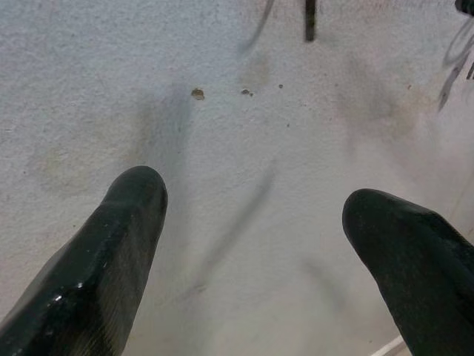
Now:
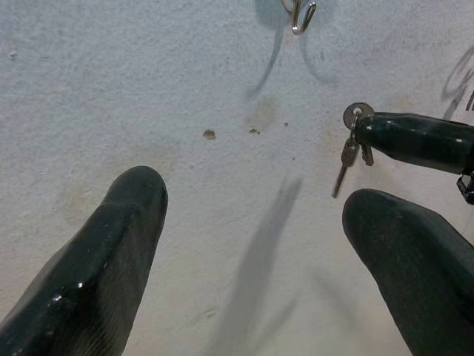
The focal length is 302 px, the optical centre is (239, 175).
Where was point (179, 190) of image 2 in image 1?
[166, 156]
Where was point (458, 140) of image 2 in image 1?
moved
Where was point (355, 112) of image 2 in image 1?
moved
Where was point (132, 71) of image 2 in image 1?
[108, 14]
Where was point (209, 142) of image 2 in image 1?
[198, 102]
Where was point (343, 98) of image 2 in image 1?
[341, 59]
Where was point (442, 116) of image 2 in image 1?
[442, 85]
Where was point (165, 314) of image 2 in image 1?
[154, 288]
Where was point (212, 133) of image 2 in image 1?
[201, 92]
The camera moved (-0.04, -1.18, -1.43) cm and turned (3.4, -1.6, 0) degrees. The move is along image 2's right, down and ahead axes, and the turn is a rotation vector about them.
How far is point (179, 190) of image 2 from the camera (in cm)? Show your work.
Same point in image 1: (166, 156)
Lens distortion: small
Corrected for the turn = (166, 156) rotated by (-3.4, 1.6, 0) degrees = (175, 174)
Parallax in y = 174 - 190 = -16 px
Pixels from centre = 174 - 175 = -1 px
Depth = (focal length * move down - pixels from centre * move ahead) / parallax = (302 * (-1.18) - (-1) * (-1.43)) / (-16) = (-356.36 - 1.43) / (-16) = -357.79 / (-16) = 22.4 cm
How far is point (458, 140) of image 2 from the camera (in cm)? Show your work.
Same point in image 1: it moved, so can't triangulate
Depth ~ 18.4 cm
